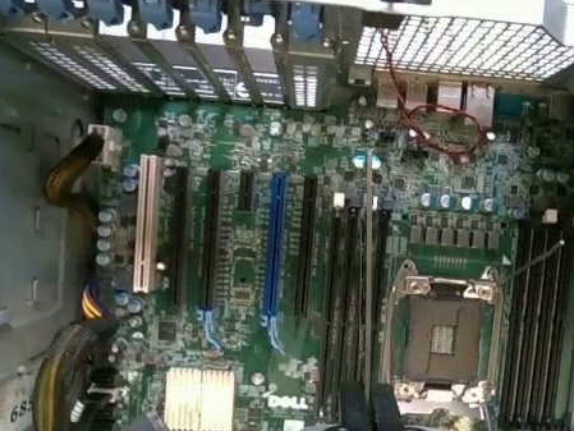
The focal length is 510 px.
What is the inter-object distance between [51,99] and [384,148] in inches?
7.78

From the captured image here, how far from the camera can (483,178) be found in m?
0.327

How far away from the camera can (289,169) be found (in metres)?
0.334

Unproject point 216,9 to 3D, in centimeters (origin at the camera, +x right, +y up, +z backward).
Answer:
(-2.8, 8.3, -21.1)

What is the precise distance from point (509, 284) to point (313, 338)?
13.7cm

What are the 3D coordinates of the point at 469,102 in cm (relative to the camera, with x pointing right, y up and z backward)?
(11.0, 6.7, -29.9)

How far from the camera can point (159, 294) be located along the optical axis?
337 millimetres

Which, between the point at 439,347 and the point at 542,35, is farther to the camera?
the point at 439,347

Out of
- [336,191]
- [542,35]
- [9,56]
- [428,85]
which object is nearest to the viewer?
[542,35]

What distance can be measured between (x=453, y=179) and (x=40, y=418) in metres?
0.276

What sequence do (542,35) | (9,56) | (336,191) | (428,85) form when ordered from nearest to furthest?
(542,35)
(9,56)
(428,85)
(336,191)

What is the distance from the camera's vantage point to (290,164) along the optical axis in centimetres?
33.4

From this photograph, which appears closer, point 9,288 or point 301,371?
point 9,288

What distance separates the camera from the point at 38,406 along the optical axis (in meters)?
0.253

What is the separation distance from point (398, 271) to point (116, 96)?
0.216 meters

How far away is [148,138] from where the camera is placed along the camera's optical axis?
13.30 inches

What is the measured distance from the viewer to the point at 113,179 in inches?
13.28

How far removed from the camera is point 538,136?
327mm

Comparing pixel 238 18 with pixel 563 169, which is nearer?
pixel 238 18

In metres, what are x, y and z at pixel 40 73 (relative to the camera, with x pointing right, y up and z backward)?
(-0.128, 0.073, -0.277)

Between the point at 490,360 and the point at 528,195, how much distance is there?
11.4 centimetres

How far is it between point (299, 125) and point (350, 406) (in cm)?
23.7

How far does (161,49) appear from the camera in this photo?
0.796 ft
